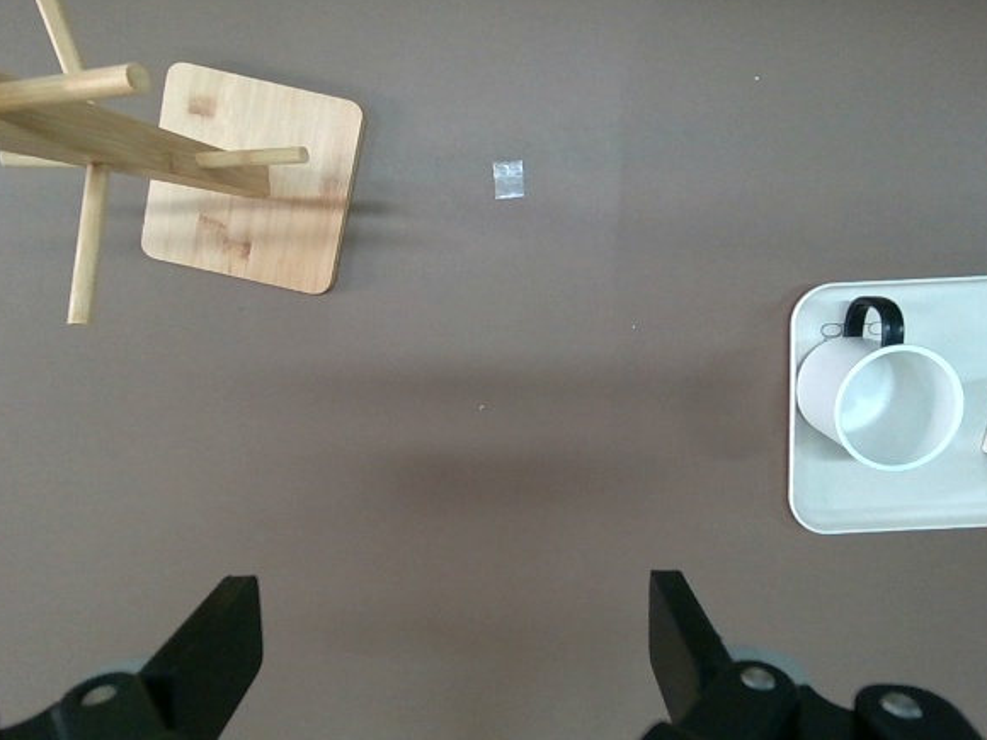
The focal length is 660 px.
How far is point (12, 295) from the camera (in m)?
0.553
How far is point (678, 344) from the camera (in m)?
0.556
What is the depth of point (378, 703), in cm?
60.0
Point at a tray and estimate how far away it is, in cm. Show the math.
Location: (977, 322)
Opposite edges: (914, 281), (914, 528)
Size in the image = 528 − 281 = 247 px
Actual size ≈ 21.7 cm
Distance from the camera = focal length × actual size ÷ size in the image = 660 × 21.7 ÷ 247 = 58.0 cm
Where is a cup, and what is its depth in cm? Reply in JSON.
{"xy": [887, 398], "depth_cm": 56.3}
